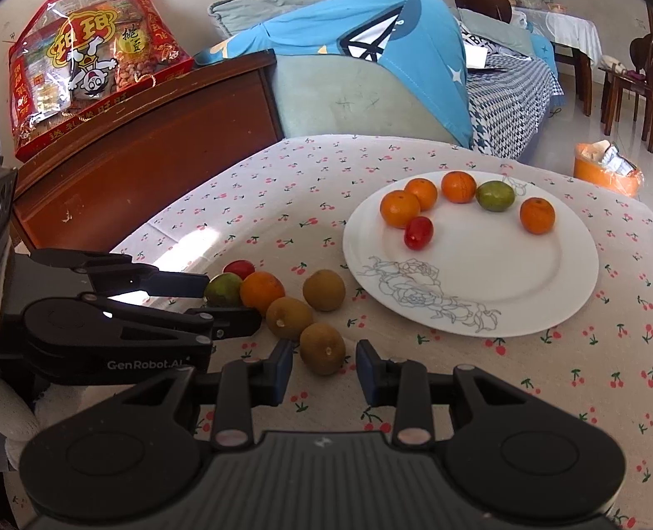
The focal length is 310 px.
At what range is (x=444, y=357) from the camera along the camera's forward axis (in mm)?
157

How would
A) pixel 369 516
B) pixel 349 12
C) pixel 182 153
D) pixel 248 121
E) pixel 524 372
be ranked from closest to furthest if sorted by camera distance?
1. pixel 369 516
2. pixel 524 372
3. pixel 349 12
4. pixel 182 153
5. pixel 248 121

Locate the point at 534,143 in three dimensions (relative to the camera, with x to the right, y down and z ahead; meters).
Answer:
(0.789, -0.467, 0.915)

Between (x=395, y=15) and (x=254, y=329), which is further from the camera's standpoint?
(x=395, y=15)

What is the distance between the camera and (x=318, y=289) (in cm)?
19.7

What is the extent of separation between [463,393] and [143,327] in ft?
0.40

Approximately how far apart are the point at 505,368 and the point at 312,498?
5.73 inches

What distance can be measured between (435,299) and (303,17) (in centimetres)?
43.3

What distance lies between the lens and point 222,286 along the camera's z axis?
209 millimetres

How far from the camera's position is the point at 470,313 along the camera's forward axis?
6.42 inches

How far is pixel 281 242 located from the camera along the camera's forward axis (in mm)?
279

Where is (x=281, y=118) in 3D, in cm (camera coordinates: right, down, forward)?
(-8.1, -26.6, 51.5)

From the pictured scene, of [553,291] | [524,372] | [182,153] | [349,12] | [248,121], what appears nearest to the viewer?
[524,372]

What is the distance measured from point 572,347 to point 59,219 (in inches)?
20.80

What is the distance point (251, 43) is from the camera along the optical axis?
17.38 inches

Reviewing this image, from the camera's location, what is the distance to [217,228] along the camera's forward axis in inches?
12.53

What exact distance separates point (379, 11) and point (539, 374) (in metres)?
0.41

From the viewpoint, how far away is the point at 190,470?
0.04 meters

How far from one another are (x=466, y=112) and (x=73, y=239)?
540mm

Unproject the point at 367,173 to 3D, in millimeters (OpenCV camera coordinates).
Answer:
(49, -108, 355)

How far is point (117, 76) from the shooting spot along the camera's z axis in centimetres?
40.6

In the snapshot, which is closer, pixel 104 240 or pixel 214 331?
pixel 214 331

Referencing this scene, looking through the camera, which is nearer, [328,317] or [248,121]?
[328,317]
